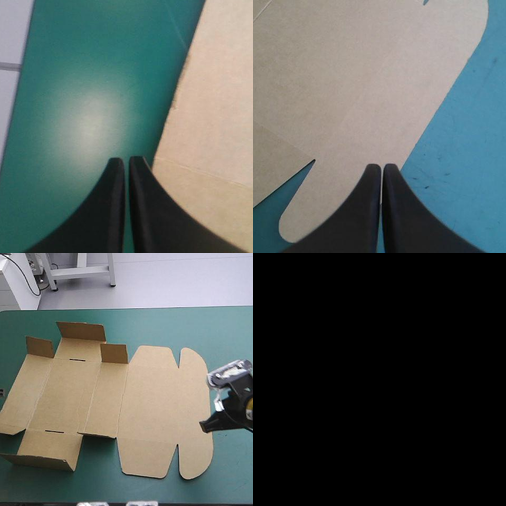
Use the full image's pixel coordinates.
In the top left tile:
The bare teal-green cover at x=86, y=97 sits 16.4 cm from the gripper's fingertips.
